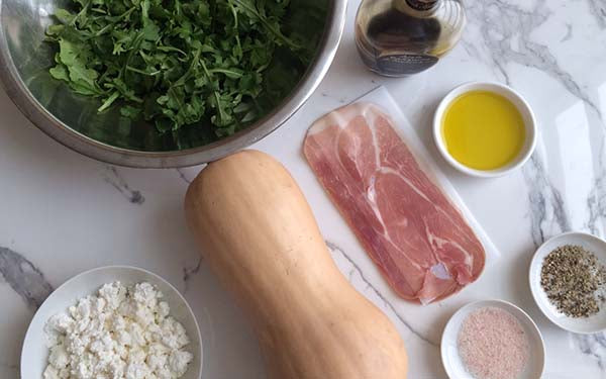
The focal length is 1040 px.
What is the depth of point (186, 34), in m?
0.723
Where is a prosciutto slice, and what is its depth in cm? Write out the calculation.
Position in the image: (393, 204)
Opposite edges: (326, 115), (458, 289)
Apparent size = √((458 - 326)² + (289 - 115)²) = 218 px
Real size ≈ 16.5 cm
Depth = focal length × real size / apparent size = 1040 × 16.5 / 218 = 78.7 cm
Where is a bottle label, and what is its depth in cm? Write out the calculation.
Position in the image: (404, 64)
Opposite edges: (377, 66), (436, 61)
Apparent size = √((436 - 377)² + (66 - 61)²) = 59 px
Real size ≈ 4.4 cm
Depth = focal length × real size / apparent size = 1040 × 4.4 / 59 = 77.6 cm
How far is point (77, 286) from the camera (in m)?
0.744
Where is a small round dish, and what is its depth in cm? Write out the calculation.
Position in the image: (514, 101)
Opposite edges: (433, 117), (536, 136)
Apparent size = √((536 - 433)² + (136 - 117)²) = 105 px
Real size ≈ 7.9 cm
Depth = focal length × real size / apparent size = 1040 × 7.9 / 105 = 78.2 cm
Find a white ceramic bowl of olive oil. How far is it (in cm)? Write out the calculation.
Position in the image: (485, 129)
Opposite edges: (434, 117), (535, 140)
Apparent size = √((535 - 434)² + (140 - 117)²) = 104 px
Real size ≈ 7.8 cm
Depth = focal length × real size / apparent size = 1040 × 7.8 / 104 = 78.0 cm
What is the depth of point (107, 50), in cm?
73.1
